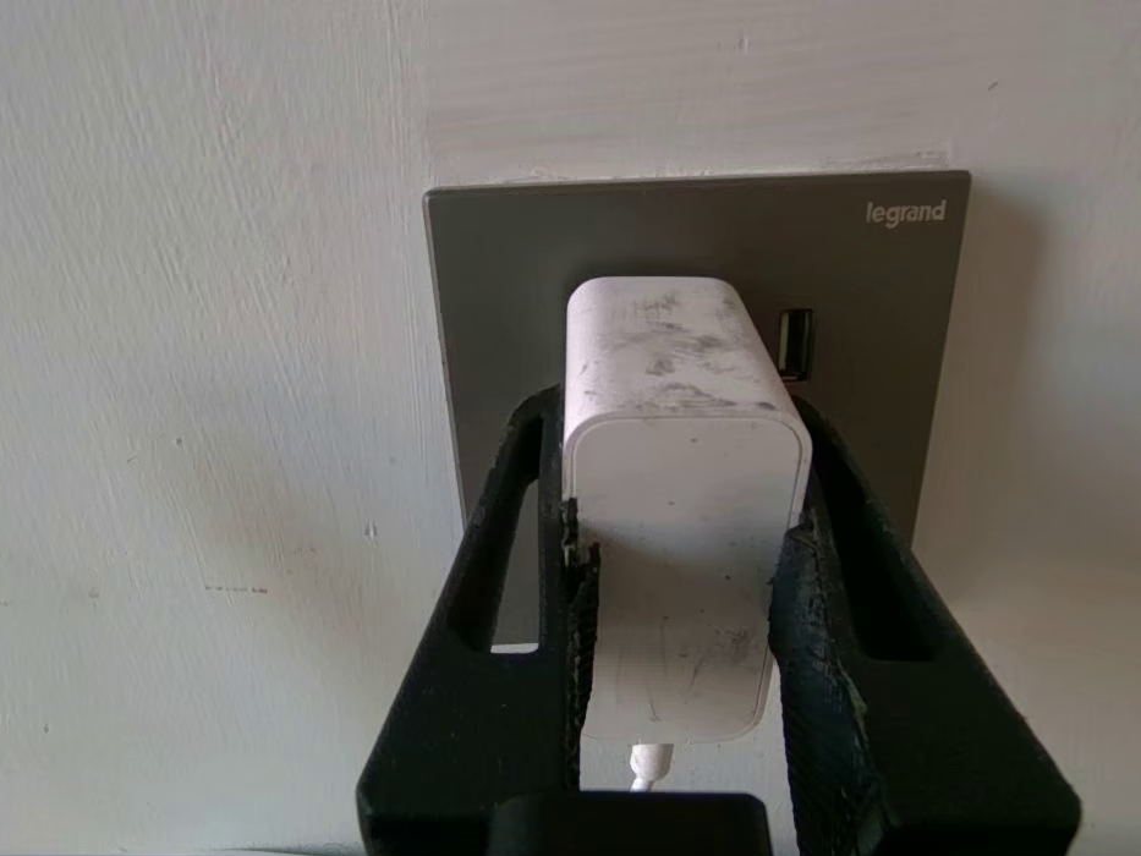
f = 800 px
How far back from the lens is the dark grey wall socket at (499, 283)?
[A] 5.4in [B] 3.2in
A

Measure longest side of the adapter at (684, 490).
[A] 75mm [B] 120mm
A

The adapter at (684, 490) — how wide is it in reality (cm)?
2.9cm

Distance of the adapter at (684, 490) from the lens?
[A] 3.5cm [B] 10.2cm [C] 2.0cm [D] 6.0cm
B

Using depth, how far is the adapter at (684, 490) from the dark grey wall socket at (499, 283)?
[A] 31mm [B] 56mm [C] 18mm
B

